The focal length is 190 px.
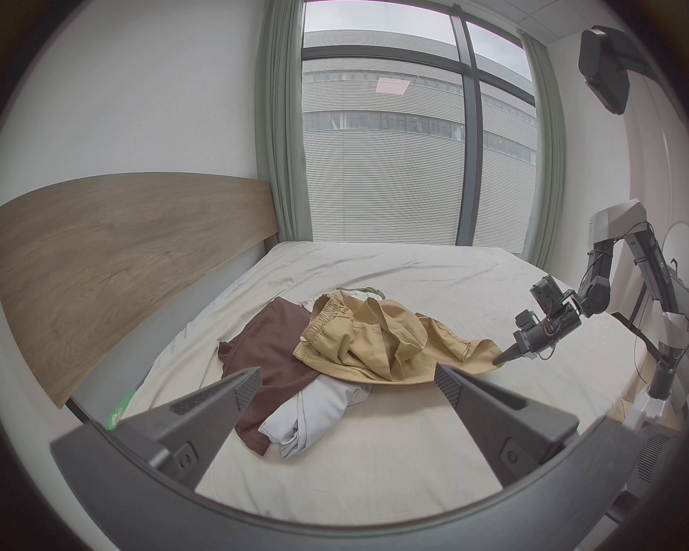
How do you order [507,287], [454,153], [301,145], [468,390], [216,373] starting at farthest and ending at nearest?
[454,153] → [301,145] → [507,287] → [216,373] → [468,390]

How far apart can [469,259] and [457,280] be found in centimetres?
42.4

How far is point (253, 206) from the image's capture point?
3.296 ft

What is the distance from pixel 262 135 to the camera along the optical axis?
1075 mm

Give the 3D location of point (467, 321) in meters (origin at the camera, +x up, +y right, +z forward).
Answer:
(-0.149, 0.396, 0.525)

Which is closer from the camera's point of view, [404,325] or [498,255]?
[404,325]

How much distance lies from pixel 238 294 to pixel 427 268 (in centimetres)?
88.9

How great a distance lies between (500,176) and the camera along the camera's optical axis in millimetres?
1223

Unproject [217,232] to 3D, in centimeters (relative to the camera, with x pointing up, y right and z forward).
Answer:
(18.3, -54.3, 68.9)

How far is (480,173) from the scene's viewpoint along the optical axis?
1198 mm

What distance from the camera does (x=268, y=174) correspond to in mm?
1196

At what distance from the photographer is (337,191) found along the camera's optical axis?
55.19 inches

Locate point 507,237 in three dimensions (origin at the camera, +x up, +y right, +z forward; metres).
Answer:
(0.370, 1.574, 1.423)

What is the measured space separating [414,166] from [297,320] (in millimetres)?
1494

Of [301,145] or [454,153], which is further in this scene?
[454,153]

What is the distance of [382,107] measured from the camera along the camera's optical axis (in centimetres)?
114.5

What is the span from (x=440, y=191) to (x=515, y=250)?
1036 millimetres

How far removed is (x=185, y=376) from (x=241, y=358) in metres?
0.166

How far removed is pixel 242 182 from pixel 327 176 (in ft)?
2.302

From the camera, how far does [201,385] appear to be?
0.301 metres

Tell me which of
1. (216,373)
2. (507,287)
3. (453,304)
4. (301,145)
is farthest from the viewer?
(301,145)

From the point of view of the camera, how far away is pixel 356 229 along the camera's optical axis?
4.943ft

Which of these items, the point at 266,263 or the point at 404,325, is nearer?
the point at 404,325
